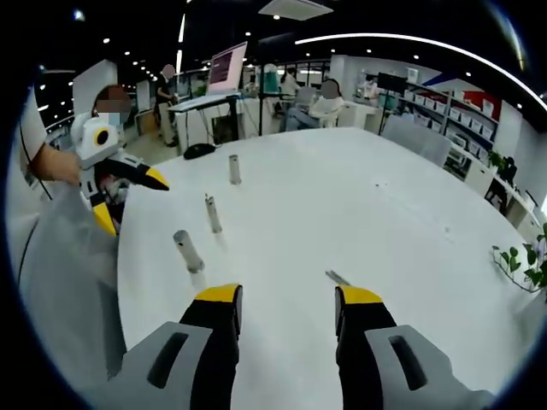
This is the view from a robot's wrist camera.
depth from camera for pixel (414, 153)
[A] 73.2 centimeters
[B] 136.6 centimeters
A
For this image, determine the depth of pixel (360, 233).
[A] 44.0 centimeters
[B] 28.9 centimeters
B
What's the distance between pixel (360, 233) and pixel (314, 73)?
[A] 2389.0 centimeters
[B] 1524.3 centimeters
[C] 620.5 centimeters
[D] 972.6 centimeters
C
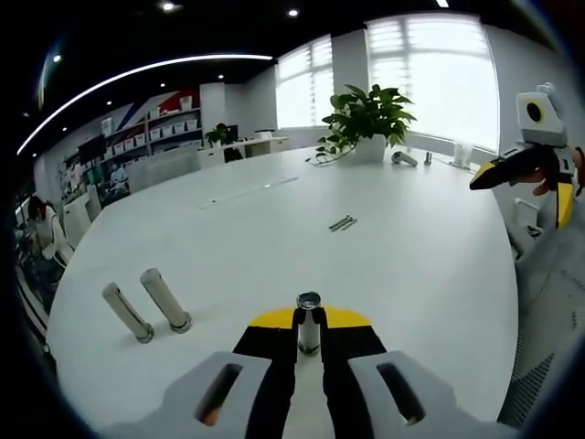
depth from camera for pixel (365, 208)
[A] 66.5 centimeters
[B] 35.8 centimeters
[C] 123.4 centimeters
B
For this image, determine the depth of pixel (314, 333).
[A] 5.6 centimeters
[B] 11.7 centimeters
B
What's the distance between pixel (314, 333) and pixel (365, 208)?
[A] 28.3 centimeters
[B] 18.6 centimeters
A
